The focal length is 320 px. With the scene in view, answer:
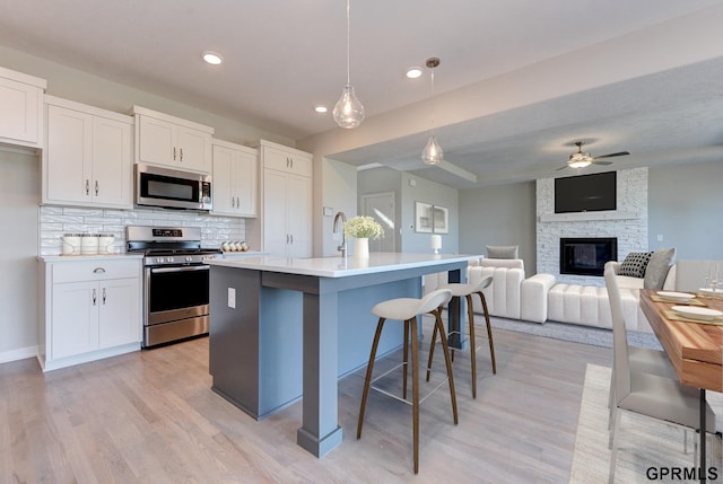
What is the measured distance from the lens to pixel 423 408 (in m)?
2.04

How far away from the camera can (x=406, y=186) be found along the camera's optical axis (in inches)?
279

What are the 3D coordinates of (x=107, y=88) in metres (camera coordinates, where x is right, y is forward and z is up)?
(-2.64, 3.31, 1.60)

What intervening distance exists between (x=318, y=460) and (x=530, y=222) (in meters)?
8.07

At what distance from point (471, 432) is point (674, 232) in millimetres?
7200

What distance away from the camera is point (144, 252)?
3.43 meters

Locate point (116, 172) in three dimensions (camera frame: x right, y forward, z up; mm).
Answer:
(-2409, 3137, 690)

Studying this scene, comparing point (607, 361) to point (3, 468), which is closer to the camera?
point (3, 468)

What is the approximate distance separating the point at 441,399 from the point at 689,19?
10.5 ft

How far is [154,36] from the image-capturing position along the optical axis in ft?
8.45

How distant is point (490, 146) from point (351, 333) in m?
4.42

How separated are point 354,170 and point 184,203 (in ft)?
8.56

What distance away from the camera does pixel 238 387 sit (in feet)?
6.68

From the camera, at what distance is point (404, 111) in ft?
12.5

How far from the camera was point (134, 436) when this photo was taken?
1.75 meters

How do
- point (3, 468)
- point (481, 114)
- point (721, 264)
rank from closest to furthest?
1. point (3, 468)
2. point (721, 264)
3. point (481, 114)

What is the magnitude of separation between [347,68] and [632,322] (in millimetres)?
4095

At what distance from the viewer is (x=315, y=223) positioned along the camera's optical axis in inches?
191

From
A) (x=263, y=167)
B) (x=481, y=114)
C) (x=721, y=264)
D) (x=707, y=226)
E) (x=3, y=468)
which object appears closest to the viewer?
(x=3, y=468)

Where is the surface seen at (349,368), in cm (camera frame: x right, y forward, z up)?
(-10, 259, -103)

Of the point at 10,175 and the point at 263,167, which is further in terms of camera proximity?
the point at 263,167

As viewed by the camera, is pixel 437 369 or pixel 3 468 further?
pixel 437 369

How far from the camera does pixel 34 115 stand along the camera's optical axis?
8.63ft
